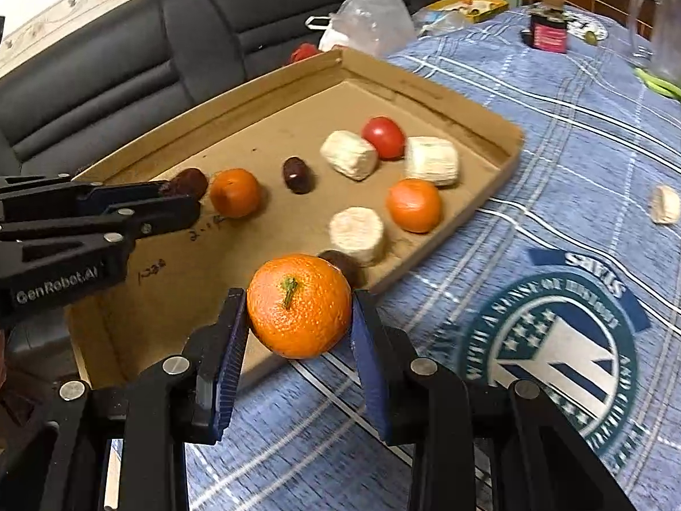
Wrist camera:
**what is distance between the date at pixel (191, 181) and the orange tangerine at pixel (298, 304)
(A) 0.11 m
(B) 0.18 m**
A

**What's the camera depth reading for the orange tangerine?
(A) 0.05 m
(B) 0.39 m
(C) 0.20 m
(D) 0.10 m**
D

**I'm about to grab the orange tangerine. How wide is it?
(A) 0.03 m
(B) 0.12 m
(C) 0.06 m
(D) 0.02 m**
A

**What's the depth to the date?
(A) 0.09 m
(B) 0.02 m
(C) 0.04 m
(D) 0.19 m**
D

